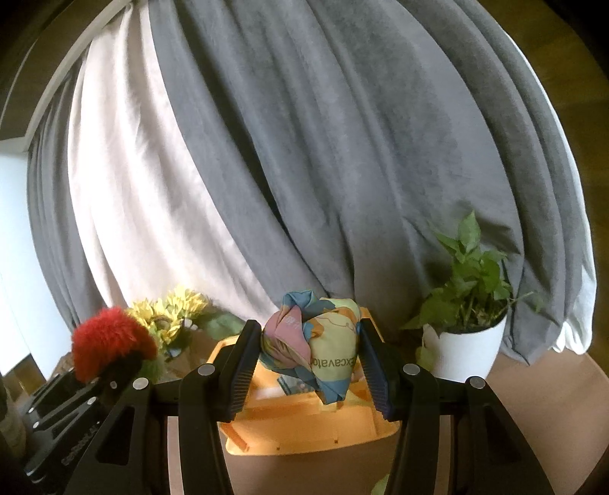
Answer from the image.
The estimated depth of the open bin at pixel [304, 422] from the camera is 27 cm.
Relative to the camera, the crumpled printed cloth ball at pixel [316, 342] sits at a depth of 10 cm.
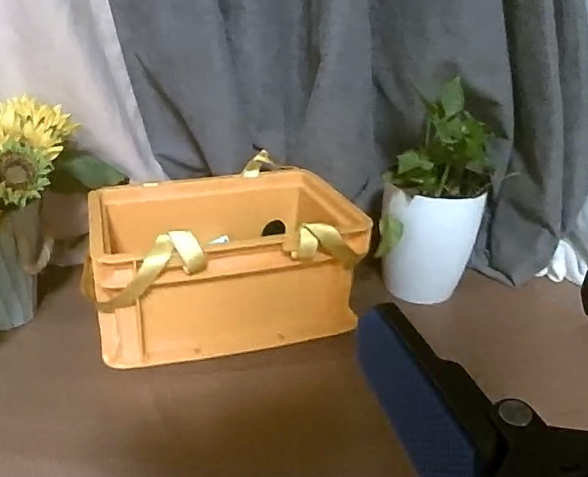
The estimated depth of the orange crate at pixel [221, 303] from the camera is 52 cm.
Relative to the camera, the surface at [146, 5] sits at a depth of 57 cm.
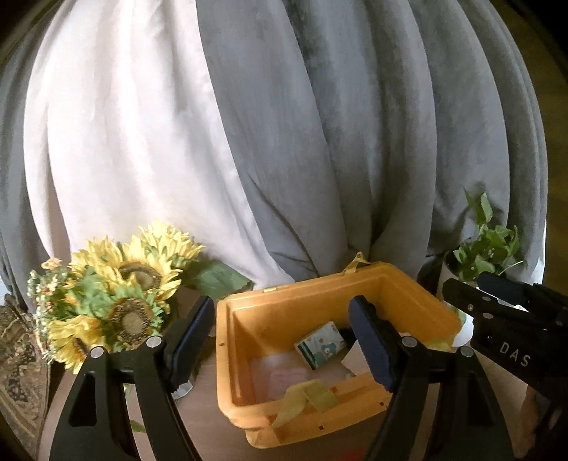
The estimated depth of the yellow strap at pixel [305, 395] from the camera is 15 cm.
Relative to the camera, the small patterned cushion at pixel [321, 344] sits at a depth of 31 cm.
